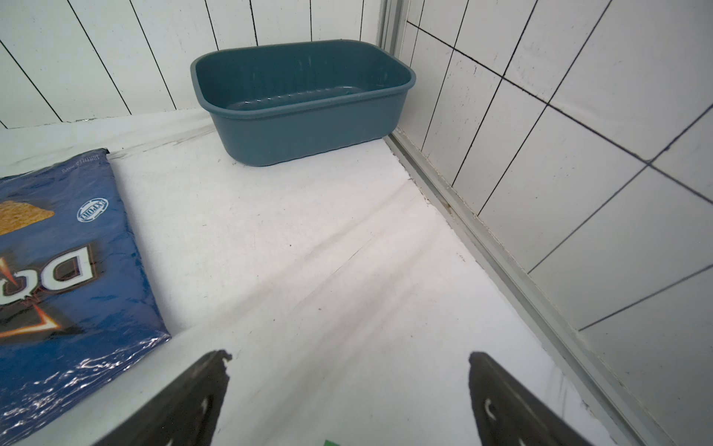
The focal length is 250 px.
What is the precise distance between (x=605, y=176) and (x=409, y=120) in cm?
28.1

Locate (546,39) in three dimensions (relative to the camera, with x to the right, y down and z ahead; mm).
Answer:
(179, -155, 225)

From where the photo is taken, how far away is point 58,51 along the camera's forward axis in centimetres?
28.3

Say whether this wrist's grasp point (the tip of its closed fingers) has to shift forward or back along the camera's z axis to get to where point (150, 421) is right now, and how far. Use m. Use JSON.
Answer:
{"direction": "back", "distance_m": 0.033}

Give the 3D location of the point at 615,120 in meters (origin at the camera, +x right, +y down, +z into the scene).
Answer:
(0.208, -0.075, 0.193)

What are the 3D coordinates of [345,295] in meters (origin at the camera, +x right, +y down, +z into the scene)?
(-0.002, 0.051, 0.190)

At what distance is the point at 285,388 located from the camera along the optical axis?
150mm

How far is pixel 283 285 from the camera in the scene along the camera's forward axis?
0.629 feet

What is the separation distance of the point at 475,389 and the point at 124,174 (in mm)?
343

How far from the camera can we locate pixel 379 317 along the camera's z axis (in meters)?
0.18

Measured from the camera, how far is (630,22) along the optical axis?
17.6 cm

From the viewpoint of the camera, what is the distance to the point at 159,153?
28.6 cm

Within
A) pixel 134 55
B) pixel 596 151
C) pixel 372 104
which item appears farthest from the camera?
pixel 134 55

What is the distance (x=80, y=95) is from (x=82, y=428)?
0.37m

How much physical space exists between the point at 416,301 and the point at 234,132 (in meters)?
0.22

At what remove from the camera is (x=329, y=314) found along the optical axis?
18.0cm

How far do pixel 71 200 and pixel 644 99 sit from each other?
0.46m

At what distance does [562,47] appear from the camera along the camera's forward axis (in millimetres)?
215

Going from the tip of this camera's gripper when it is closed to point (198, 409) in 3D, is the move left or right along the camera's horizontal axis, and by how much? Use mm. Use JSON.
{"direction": "left", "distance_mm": 48}

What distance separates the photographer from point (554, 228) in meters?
0.25

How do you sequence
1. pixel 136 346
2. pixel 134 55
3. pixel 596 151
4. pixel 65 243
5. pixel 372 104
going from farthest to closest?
pixel 134 55 > pixel 372 104 > pixel 596 151 > pixel 65 243 > pixel 136 346

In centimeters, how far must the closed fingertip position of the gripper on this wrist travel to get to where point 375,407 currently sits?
7.3

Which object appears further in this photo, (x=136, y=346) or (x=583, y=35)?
(x=583, y=35)

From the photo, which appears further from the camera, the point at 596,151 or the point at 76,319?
the point at 596,151

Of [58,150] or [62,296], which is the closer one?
[62,296]

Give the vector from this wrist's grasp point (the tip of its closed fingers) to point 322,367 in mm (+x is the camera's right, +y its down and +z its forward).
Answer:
(-17, 34, 63)

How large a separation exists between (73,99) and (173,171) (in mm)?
190
